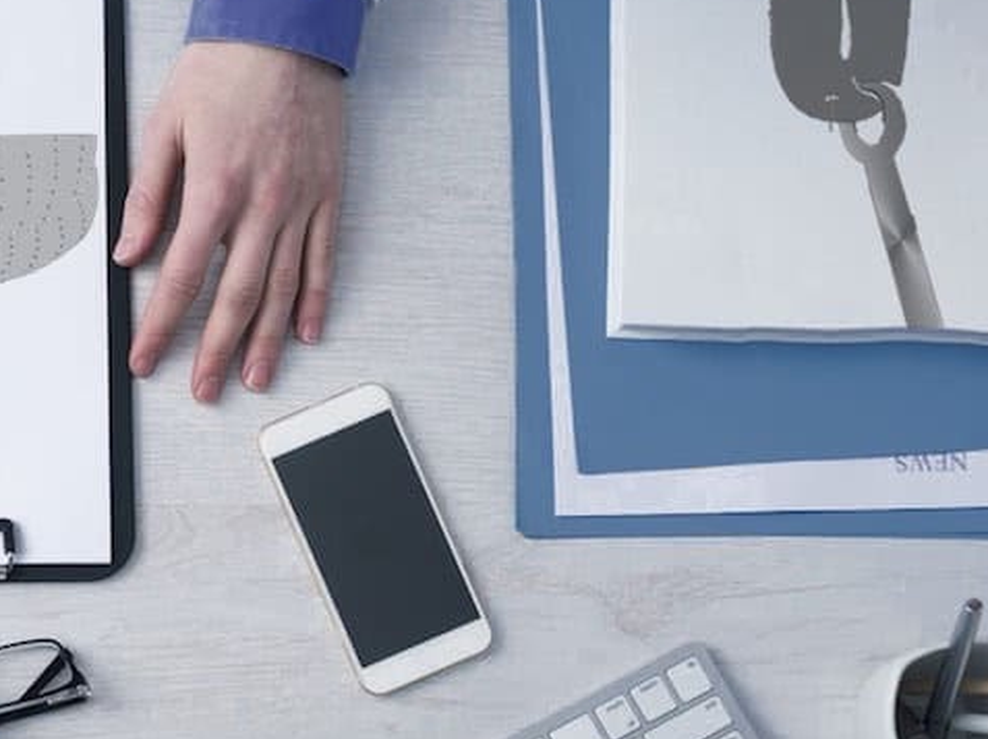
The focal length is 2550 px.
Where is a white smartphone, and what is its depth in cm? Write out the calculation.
Pixel: (373, 537)
Endpoints: (315, 404), (431, 669)
Span in the image = √((431 − 315)² + (669 − 404)²) = 289 px
True span ≈ 13.4 cm
Depth = focal length × true span / span in the image = 2550 × 13.4 / 289 = 118.2 cm
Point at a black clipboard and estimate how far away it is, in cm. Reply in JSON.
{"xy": [110, 294], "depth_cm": 118.4}
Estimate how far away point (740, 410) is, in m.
1.198
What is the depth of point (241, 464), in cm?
119.0
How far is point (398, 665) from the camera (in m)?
1.182
